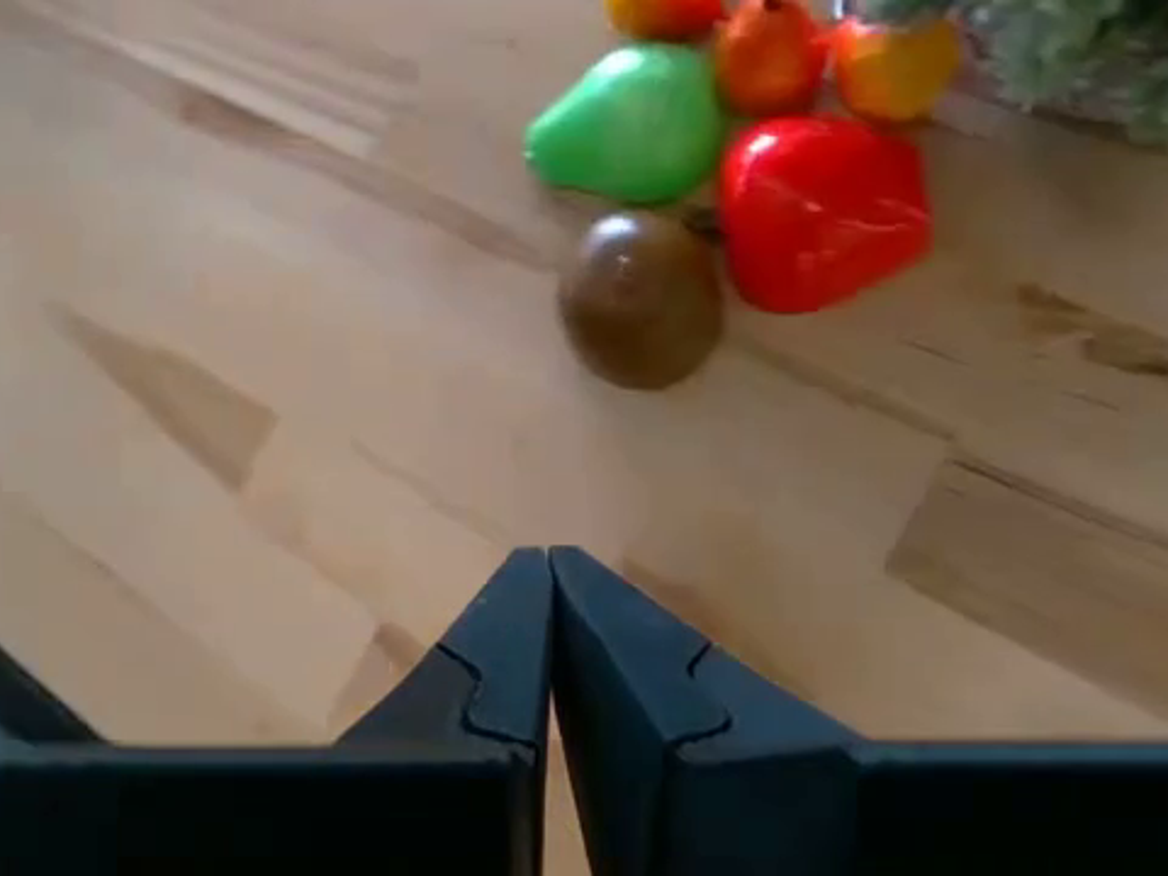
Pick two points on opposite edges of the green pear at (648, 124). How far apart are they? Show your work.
Physical size ≈ 5.8 cm
Endpoints: (534, 124), (726, 124)
Apparent size = 726 − 534 = 192 px
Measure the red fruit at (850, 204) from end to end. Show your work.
Physical size ≈ 5.2 cm
Endpoints: (724, 227), (923, 192)
Apparent size = √((923 − 724)² + (227 − 192)²) = 202 px
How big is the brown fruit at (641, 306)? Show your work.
Physical size ≈ 4.9 cm
Endpoints: (641, 212), (641, 388)
Apparent size = 388 − 212 = 176 px
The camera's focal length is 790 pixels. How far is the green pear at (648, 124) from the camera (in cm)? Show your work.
Distance from the camera = focal length × physical size / apparent size = 790 × 5.8 / 192 = 23.9 cm
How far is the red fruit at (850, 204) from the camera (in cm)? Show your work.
Distance from the camera = focal length × physical size / apparent size = 790 × 5.2 / 202 = 20.3 cm
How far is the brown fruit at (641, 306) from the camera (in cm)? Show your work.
Distance from the camera = focal length × physical size / apparent size = 790 × 4.9 / 176 = 22.0 cm
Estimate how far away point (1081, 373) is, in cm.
20.5
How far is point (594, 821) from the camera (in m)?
0.081
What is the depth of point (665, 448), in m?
0.234
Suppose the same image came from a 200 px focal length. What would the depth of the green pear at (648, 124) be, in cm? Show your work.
Distance from the camera = focal length × physical size / apparent size = 200 × 5.8 / 192 = 6.0 cm
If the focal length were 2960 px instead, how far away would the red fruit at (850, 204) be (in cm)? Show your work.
Distance from the camera = focal length × physical size / apparent size = 2960 × 5.2 / 202 = 76.2 cm
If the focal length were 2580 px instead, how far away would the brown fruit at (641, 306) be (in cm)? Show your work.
Distance from the camera = focal length × physical size / apparent size = 2580 × 4.9 / 176 = 71.8 cm
